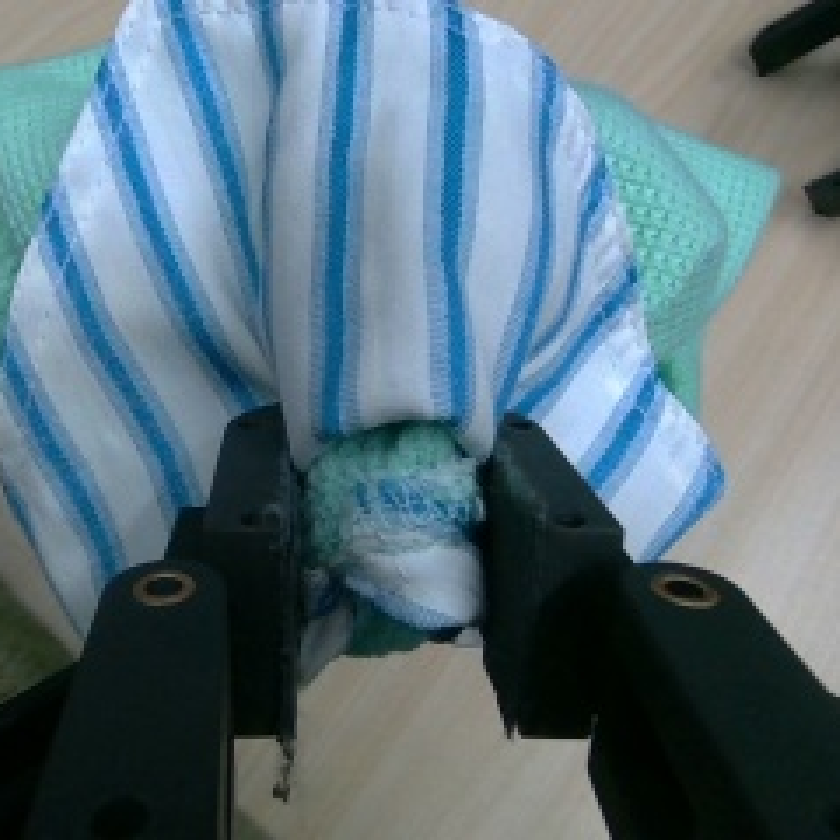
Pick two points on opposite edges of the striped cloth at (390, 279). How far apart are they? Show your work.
Actual span ≈ 8.6 cm
Opposite edges: (7, 327), (633, 250)
Apparent span = sqrt((633 - 7)^2 + (327 - 250)^2) = 631 px
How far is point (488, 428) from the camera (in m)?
0.09
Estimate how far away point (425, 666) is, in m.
0.26
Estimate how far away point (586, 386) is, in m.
0.10
